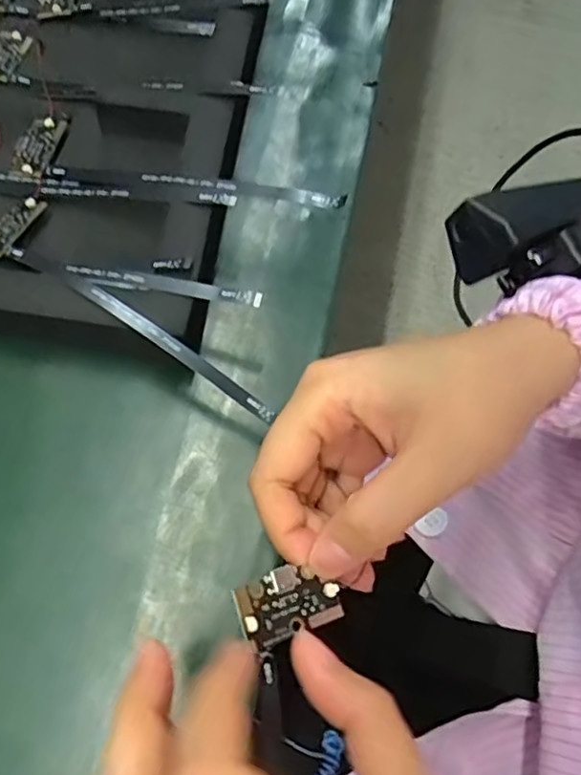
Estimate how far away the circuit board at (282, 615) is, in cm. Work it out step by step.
Edges: (244, 632), (338, 585)
Physical size ≈ 3.5 cm
Size in the image = √((338 − 244)² + (632 − 585)²) = 105 px
Focal length ≈ 630 px
Distance from the camera = focal length × physical size / size in the image = 630 × 3.5 / 105 = 21.0 cm
